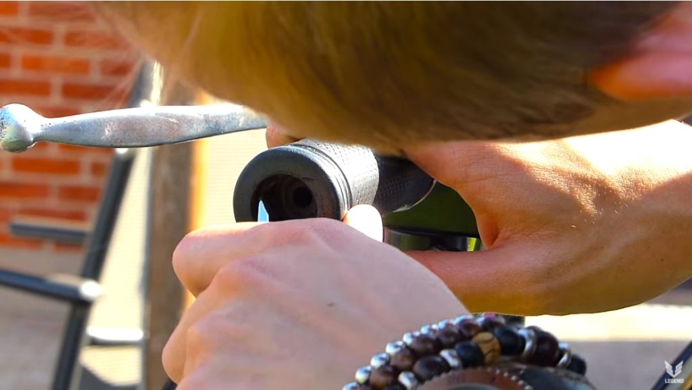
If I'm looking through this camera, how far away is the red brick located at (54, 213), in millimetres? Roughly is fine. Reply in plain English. 4038 millimeters.
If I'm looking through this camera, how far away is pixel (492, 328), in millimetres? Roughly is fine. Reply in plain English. 1198 millimeters.
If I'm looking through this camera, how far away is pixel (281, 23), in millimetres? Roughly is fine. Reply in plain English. 904 millimeters.
